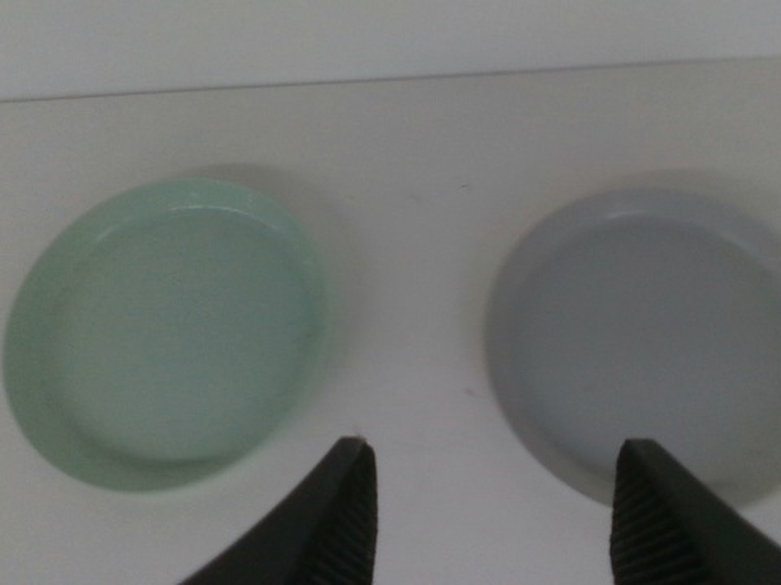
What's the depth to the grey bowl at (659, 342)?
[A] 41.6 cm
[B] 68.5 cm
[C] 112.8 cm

A

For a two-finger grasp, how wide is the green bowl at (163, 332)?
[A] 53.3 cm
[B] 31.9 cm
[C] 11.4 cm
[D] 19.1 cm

D

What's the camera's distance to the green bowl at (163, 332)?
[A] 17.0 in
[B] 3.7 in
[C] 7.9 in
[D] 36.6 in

A

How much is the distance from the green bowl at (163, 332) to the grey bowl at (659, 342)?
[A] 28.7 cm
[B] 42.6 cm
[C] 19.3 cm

A

